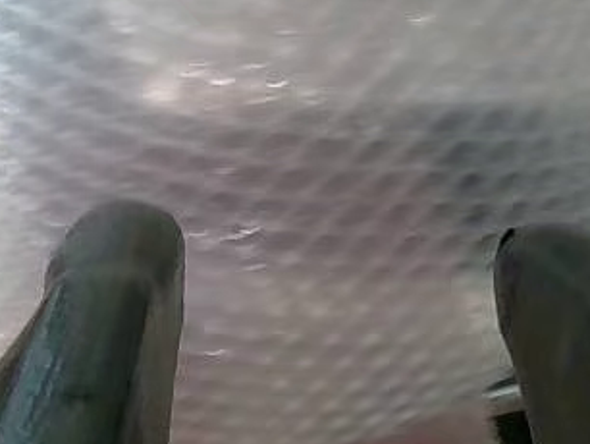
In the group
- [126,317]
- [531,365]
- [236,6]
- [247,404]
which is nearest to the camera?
[126,317]

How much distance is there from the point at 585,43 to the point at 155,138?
0.289ft

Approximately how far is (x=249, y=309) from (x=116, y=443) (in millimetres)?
111

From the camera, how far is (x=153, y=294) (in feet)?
0.247

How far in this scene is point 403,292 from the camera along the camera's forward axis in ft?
0.577

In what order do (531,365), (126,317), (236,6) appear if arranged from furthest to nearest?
(236,6) > (531,365) > (126,317)

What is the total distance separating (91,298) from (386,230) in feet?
0.336

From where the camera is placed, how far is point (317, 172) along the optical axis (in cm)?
15.5

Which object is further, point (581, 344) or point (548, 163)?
point (548, 163)

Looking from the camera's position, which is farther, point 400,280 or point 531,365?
point 400,280

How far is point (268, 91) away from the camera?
0.476 feet

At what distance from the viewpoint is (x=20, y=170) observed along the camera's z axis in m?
0.168

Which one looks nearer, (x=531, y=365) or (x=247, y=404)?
(x=531, y=365)

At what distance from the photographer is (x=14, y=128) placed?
16.2cm

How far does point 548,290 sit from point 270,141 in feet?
0.246

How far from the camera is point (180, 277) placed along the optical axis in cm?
9.2

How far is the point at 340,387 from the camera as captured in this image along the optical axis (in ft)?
0.607

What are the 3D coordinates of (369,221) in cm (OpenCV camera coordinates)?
(1.5, 0.0, 16.4)

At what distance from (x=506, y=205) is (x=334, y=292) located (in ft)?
0.136

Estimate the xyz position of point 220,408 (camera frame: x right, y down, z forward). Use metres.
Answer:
(-0.017, 0.043, 0.185)

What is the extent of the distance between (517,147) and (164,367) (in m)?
0.109

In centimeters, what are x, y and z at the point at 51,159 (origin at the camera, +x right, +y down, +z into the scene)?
(-5.1, -1.3, 16.3)

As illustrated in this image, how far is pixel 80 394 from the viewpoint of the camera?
0.062 metres
